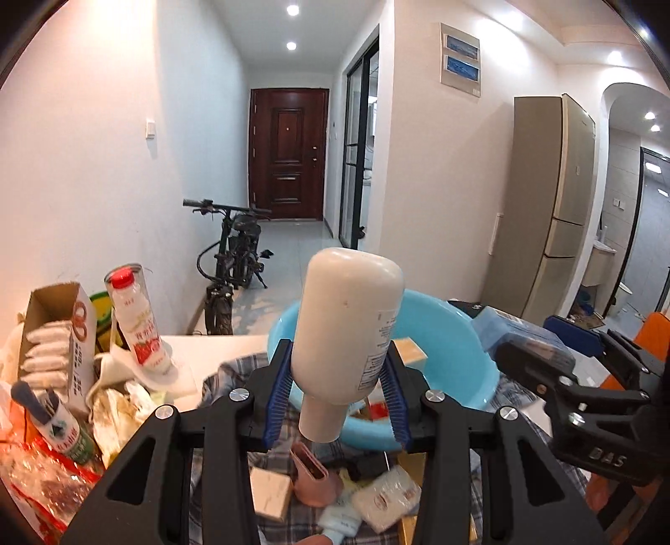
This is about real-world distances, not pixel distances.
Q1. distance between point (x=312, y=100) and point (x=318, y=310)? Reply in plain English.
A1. roughly 4108mm

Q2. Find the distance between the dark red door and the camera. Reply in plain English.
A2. The dark red door sits about 3513mm away.

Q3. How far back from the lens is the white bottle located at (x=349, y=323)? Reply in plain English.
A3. Estimated at 87mm.

